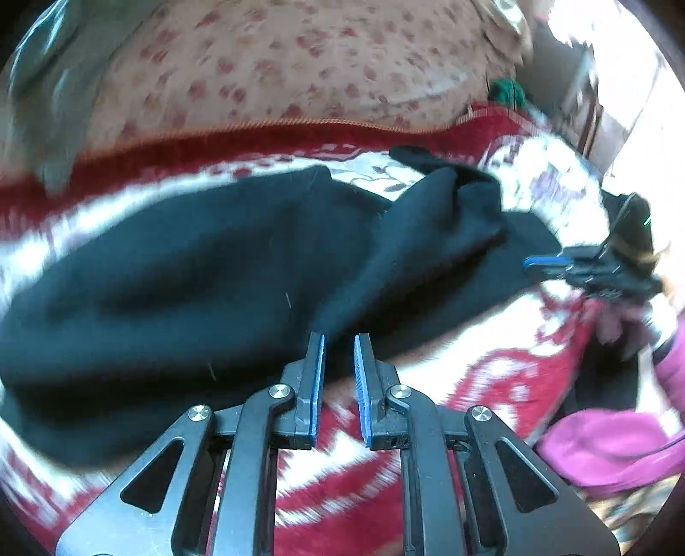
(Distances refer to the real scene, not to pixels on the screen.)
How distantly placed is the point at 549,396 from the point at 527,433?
0.049 m

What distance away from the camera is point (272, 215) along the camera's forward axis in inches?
5.73

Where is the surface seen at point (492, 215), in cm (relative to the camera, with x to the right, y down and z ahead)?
(15.6, -6.7, 23.0)

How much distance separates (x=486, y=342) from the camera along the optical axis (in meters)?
0.184

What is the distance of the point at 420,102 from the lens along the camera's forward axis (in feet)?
1.450

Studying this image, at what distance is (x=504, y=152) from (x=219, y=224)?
23.19 inches

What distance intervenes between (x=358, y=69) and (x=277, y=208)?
0.408 meters

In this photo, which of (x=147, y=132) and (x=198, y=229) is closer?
(x=198, y=229)

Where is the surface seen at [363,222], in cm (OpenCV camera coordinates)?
(1.6, -3.9, 17.2)

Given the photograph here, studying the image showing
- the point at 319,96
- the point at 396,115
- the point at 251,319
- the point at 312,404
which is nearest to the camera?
the point at 312,404

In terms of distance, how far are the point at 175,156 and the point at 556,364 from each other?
20.23 inches

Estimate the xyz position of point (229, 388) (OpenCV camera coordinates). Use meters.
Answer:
(-0.057, 0.056, 0.122)

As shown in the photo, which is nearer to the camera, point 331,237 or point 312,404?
point 312,404

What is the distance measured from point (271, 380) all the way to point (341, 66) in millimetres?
481

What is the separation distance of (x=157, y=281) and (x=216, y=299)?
0.106 ft

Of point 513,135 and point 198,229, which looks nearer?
point 198,229

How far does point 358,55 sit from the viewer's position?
1.157ft

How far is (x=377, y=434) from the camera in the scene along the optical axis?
0.065 m

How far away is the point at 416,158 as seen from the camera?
0.330 metres

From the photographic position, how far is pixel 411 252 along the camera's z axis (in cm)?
16.2

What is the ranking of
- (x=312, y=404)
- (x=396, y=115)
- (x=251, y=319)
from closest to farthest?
(x=312, y=404), (x=251, y=319), (x=396, y=115)

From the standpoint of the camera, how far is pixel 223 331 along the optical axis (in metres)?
0.116

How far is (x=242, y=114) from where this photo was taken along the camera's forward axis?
31.8 cm
